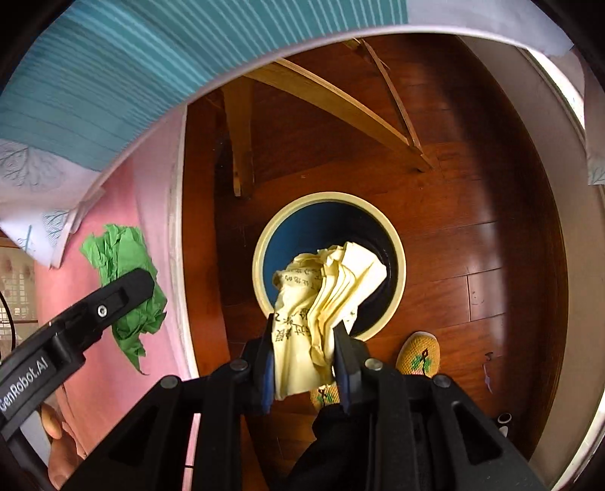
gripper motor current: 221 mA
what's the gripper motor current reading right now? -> 221 mA
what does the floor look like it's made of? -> reddish-brown wood planks
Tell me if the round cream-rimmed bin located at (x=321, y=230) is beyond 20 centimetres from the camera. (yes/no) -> Yes.
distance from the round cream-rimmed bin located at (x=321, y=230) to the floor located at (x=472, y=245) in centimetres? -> 38.5
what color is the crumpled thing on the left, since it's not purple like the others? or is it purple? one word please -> green
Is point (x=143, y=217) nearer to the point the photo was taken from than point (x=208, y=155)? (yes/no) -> Yes.
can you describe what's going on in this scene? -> a black gripper is holding a crumpled, yellowish piece of something with dark markings over a round bin with a cream rim. a crumpled green thing sits on a pink surface to the left, and there's teal striped fabric along the top. someone in yellow patterned footwear is standing on the wooden floor.
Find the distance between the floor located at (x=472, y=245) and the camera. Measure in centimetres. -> 46.5
